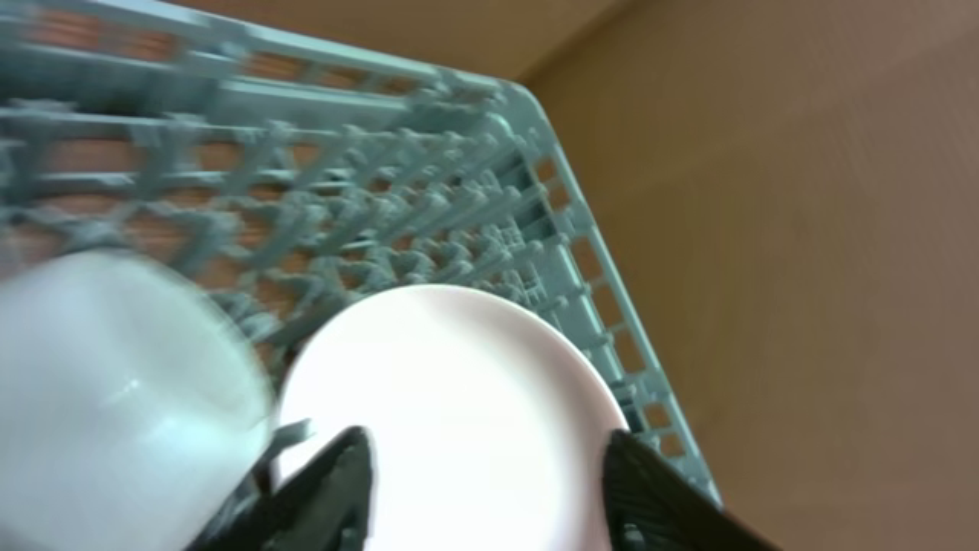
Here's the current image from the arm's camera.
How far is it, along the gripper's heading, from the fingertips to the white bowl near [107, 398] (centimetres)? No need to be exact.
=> ~4cm.
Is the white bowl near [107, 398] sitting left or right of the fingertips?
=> Left.
